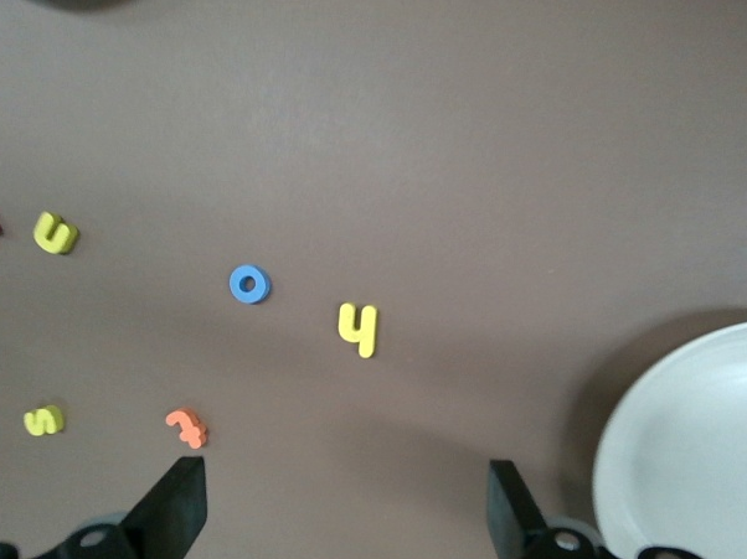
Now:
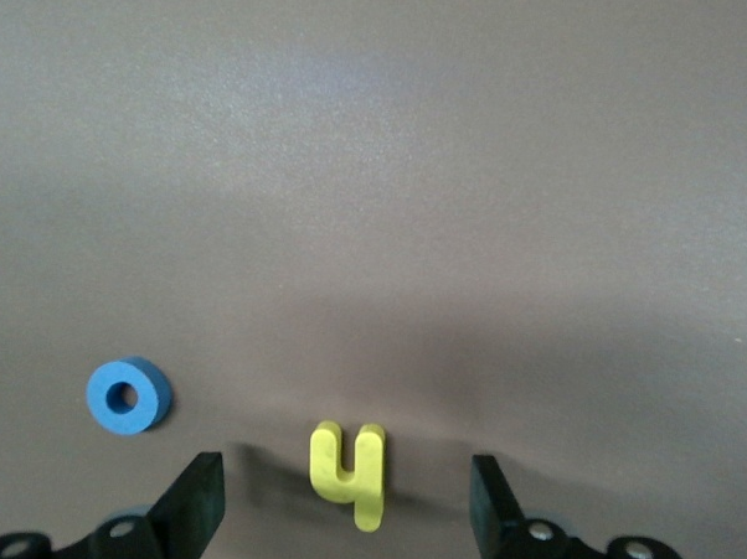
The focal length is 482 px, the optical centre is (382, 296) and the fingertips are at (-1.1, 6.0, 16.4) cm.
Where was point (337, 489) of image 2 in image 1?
[351, 335]
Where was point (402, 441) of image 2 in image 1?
[387, 316]
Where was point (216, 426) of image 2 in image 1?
[292, 303]
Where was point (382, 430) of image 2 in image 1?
[376, 309]
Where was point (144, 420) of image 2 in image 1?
[257, 296]
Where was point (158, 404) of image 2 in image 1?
[265, 289]
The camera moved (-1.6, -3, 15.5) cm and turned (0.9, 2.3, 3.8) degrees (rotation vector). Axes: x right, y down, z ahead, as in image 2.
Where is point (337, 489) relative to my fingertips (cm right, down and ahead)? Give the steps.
Match in image 1: (351, 335)
Lens distortion: small
Without the rotation = (351, 335) rotated by (-0.9, -2.3, -3.8) degrees = (334, 345)
Disparity in y = 345 − 489 = -144 px
Pixels from centre = 345 − 296 = 49 px
Depth = (focal length × move down − pixels from centre × move ahead) ÷ disparity = (482 × (-3) − 49 × 15.5) ÷ (-144) = (-1446 − 759.5) ÷ (-144) = -2205.5 ÷ (-144) = 15.3 cm
Right of the camera = (x − centre x) × depth ÷ focal length = (337 − 382) × 15.3 ÷ 482 = -1.4 cm
Down from the camera = (y − centre y) × depth ÷ focal length = (489 − 296) × 15.3 ÷ 482 = 6.1 cm
From the fingertips = (right, down, depth) − fingertips = (-1.4, 6.1, 15.3) − (-1.1, 6.0, 16.4) = (-0.3, 0.1, -1.1) cm
Is that point where the fingertips would close? yes
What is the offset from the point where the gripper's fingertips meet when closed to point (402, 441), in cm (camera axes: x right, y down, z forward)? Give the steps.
Match in image 1: (387, 316)
Lens distortion: small
Without the rotation = (387, 316) rotated by (-0.9, -2.3, -3.8) degrees = (369, 324)
Disparity in y = 324 − 441 = -117 px
Pixels from centre = 324 − 296 = 28 px
Depth = (focal length × move down − pixels from centre × move ahead) ÷ disparity = (482 × (-3) − 28 × 15.5) ÷ (-117) = (-1446 − 434) ÷ (-117) = -1880 ÷ (-117) = 16.1 cm
Right of the camera = (x − centre x) × depth ÷ focal length = (402 − 382) × 16.1 ÷ 482 = 0.7 cm
Down from the camera = (y − centre y) × depth ÷ focal length = (441 − 296) × 16.1 ÷ 482 = 4.8 cm
From the fingertips = (right, down, depth) − fingertips = (0.7, 4.8, 16.1) − (-1.1, 6.0, 16.4) = (1.8, -1.2, -0.3) cm
Is that point where the fingertips would close? maybe
